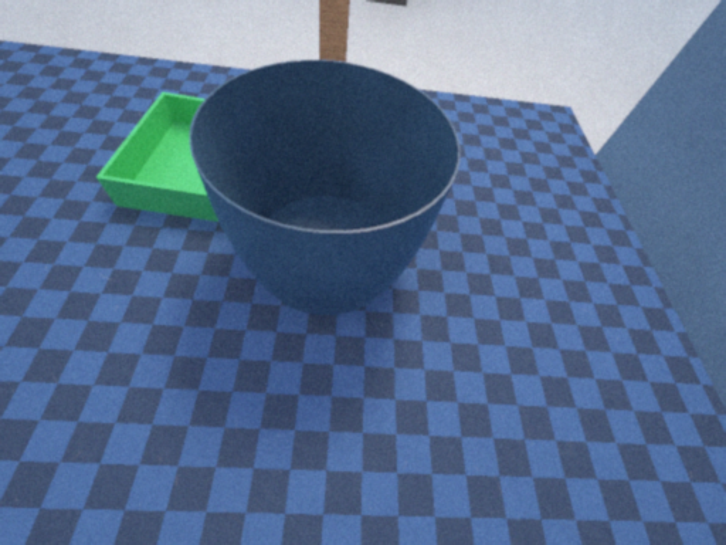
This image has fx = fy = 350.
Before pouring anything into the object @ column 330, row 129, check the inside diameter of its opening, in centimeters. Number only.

19

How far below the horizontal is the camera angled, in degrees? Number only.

57

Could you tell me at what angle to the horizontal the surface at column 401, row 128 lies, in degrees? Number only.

88

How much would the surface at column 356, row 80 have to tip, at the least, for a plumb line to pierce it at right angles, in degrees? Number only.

90

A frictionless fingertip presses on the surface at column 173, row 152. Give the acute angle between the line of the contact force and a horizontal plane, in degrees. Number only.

90

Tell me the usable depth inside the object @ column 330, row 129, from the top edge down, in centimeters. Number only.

15

